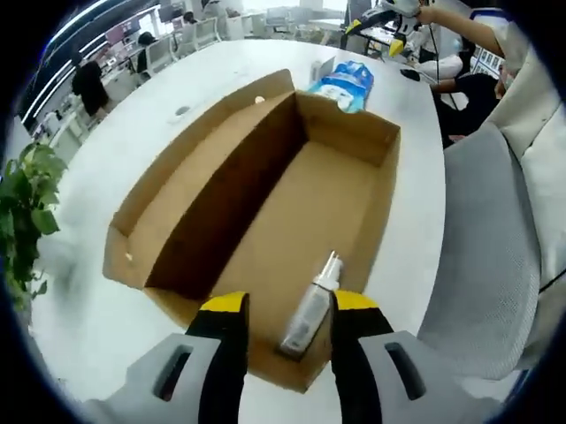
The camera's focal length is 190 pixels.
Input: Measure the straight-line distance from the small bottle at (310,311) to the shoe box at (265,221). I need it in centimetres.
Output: 12.1
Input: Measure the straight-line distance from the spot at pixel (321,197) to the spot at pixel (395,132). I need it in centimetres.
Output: 13.5
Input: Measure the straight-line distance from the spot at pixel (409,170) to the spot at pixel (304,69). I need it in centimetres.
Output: 42.3
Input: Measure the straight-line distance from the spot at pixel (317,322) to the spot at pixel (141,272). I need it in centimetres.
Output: 17.2
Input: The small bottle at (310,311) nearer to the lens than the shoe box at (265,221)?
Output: Yes
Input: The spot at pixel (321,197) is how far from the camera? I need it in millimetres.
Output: 246
